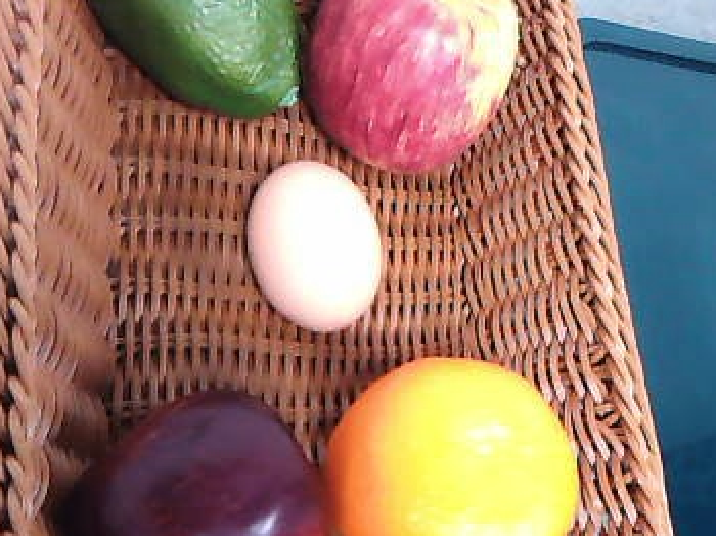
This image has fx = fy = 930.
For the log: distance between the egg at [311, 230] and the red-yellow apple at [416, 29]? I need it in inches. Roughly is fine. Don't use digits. Three inches
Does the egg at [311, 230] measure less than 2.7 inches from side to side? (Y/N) Y
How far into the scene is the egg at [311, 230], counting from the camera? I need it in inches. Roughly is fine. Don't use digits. Twelve inches
